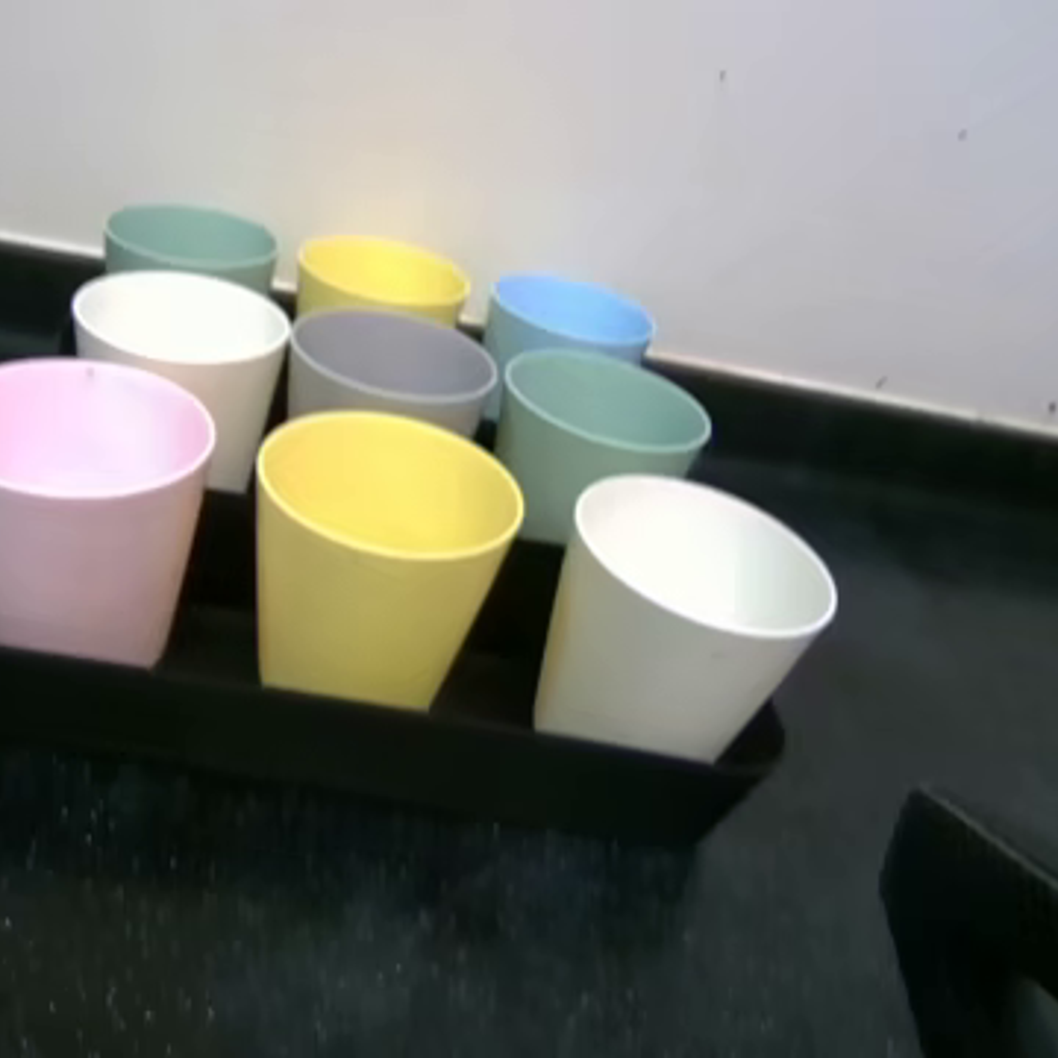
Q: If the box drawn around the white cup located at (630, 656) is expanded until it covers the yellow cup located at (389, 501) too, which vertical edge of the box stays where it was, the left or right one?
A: right
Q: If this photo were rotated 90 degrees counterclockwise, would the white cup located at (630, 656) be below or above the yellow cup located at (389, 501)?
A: above
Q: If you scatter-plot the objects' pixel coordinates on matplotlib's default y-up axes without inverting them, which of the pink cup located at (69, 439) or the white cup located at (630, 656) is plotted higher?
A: the white cup
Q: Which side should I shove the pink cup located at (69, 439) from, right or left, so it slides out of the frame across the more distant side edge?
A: left
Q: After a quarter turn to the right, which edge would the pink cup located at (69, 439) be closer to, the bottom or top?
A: top
